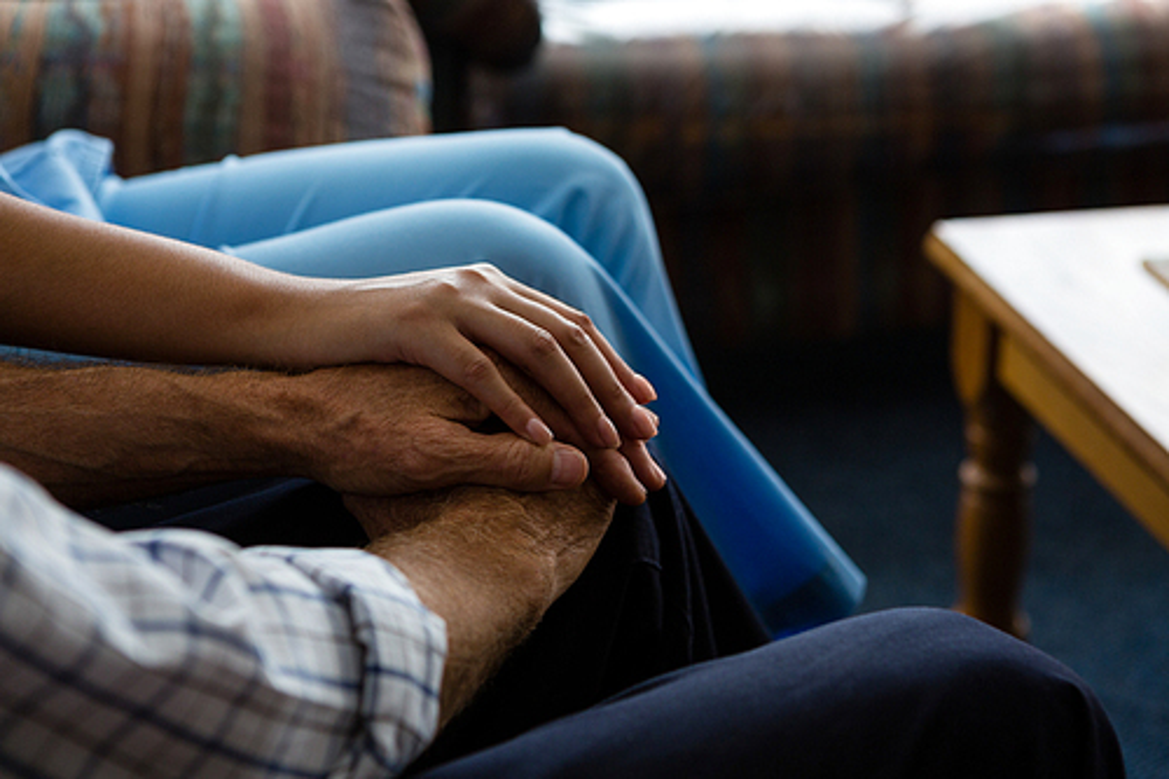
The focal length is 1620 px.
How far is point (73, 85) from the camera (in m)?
1.577
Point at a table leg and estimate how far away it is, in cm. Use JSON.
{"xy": [990, 480], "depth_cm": 174.6}
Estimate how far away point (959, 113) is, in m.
2.402
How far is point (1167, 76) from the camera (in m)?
2.439
